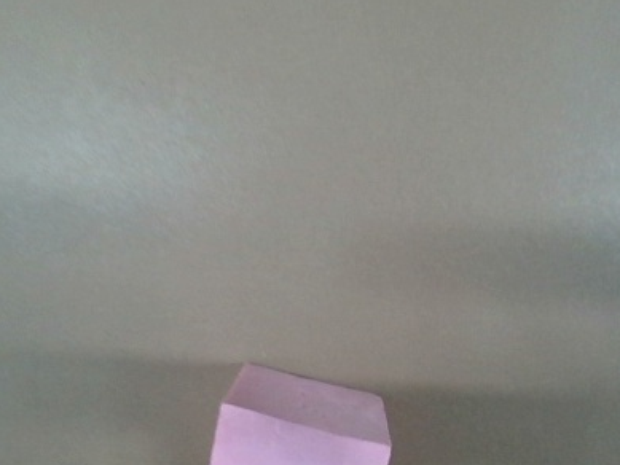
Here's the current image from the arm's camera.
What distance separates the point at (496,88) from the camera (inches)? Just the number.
10.5
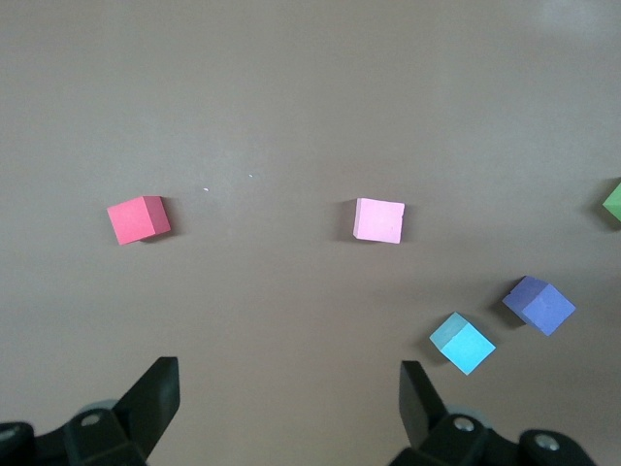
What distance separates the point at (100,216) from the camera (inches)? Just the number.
24.5
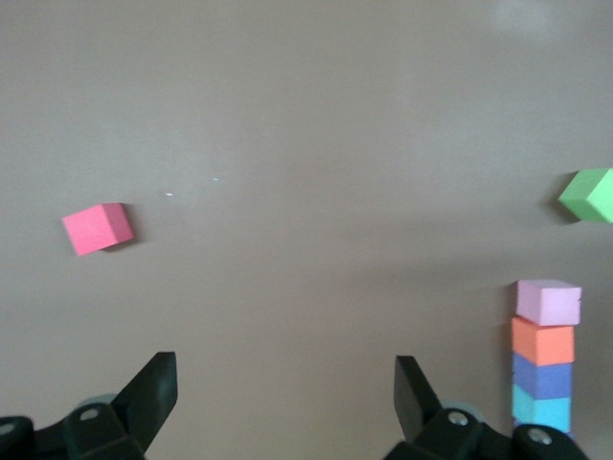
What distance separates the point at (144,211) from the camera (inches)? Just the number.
23.0
